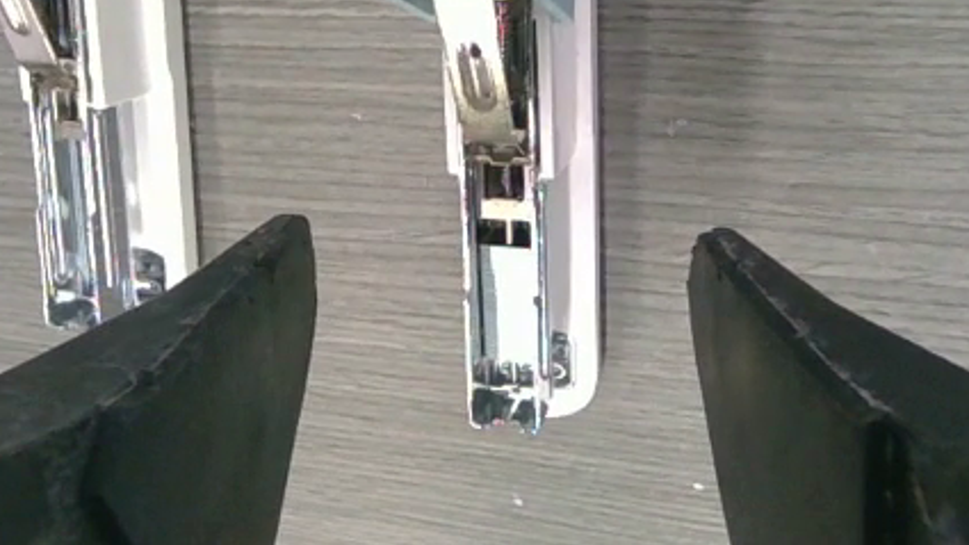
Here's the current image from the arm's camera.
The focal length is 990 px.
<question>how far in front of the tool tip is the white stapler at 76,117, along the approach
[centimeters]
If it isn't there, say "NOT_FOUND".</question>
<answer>5.8 cm</answer>
